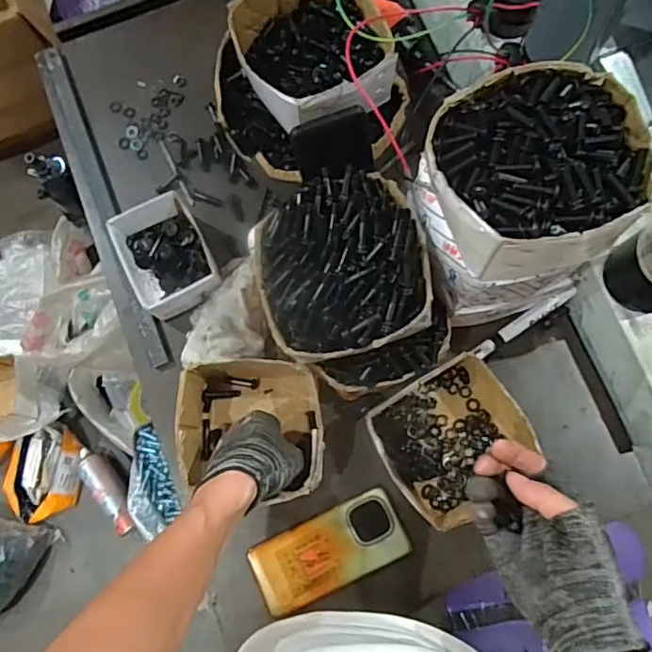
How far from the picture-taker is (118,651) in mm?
353

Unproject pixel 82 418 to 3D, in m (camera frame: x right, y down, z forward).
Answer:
(-0.541, 0.206, 1.270)

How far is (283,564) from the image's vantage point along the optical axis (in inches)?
23.80

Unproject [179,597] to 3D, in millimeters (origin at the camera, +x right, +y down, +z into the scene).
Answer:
(-104, 192, 405)

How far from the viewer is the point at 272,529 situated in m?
0.62

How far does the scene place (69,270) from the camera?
3.733ft

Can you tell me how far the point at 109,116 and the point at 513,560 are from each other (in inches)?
26.88

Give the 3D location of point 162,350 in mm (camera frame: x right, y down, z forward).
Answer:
(-191, 28, 667)

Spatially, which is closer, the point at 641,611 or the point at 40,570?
the point at 641,611

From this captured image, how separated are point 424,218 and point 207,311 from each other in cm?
26.5

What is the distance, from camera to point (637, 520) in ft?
4.10

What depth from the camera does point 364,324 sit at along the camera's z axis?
0.49 m

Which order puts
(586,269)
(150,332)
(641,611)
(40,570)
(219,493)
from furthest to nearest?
(40,570), (641,611), (150,332), (586,269), (219,493)

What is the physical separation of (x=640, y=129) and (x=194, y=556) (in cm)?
46.5

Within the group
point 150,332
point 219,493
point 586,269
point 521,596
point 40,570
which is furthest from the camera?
point 40,570

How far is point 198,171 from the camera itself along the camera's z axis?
2.346 ft

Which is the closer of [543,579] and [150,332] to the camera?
[543,579]

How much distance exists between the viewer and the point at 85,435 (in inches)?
50.16

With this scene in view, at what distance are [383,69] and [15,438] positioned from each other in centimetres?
107.9

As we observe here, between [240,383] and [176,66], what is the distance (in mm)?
422

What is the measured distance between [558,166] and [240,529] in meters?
0.48

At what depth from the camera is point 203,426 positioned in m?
0.65
